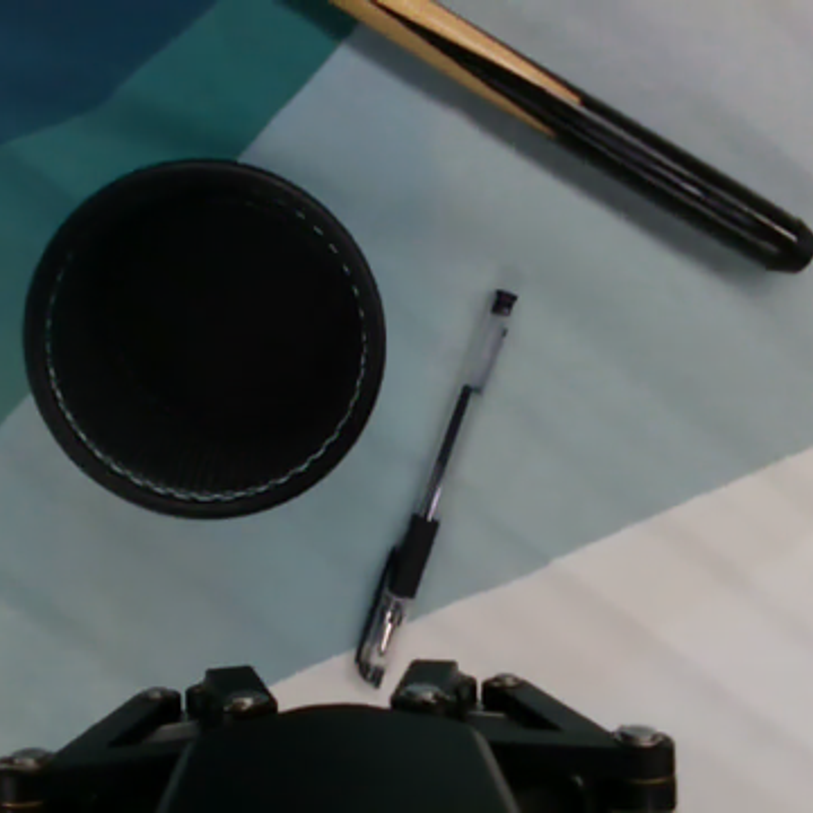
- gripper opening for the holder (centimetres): 9.1
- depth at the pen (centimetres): 36.6
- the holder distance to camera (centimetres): 34.8
